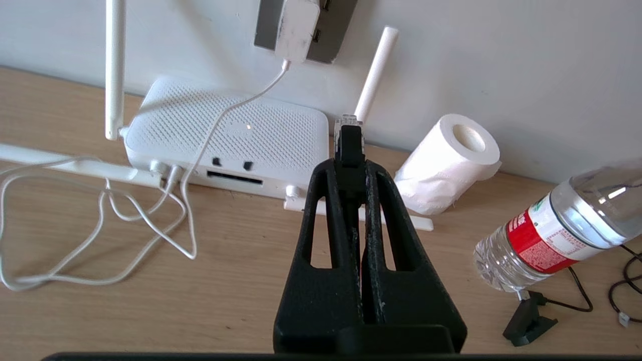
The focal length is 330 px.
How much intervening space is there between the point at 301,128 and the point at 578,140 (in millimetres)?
394

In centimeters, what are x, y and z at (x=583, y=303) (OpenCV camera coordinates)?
(29.9, 13.5, 37.0)

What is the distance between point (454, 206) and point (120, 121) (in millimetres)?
400

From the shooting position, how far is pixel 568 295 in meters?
0.373

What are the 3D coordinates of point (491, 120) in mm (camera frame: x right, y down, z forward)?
(222, -84, 425)

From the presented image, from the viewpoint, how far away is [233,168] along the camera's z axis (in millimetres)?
341

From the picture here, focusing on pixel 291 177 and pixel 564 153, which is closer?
pixel 291 177

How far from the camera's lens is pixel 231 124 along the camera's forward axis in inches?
14.64

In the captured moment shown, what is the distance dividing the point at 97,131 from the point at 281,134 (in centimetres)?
19.8

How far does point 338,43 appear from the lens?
333mm

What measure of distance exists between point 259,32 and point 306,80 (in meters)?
0.076

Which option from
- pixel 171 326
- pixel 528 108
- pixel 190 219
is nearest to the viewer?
pixel 171 326

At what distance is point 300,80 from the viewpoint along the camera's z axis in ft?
1.221

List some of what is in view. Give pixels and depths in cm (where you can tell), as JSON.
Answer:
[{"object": "dark grey wall socket", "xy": [333, 34], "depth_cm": 32.6}, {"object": "router", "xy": [225, 145], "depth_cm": 35.5}, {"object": "adapter", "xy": [296, 29], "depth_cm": 27.9}, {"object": "ethernet cable", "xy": [349, 140]}]

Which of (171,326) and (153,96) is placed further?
(153,96)

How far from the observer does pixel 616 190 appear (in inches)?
9.79

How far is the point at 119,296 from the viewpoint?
0.271 meters

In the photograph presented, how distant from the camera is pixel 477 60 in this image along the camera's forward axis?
14.03 inches
